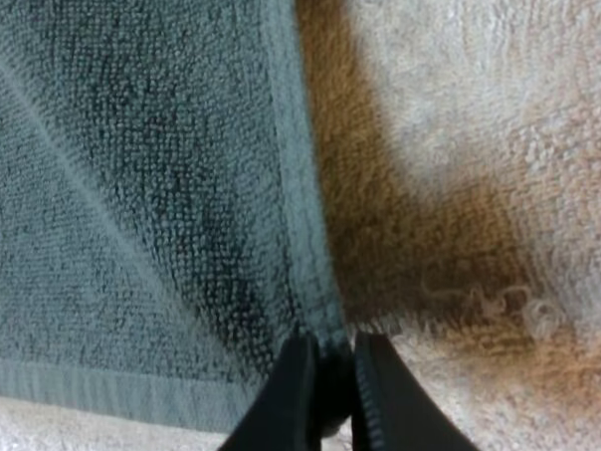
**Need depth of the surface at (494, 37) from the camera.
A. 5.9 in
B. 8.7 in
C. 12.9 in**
A. 5.9 in

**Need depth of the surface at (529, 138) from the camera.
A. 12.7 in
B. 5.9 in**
B. 5.9 in

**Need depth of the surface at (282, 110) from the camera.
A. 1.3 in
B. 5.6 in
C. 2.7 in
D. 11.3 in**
B. 5.6 in

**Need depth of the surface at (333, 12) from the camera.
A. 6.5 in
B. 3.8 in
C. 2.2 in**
A. 6.5 in

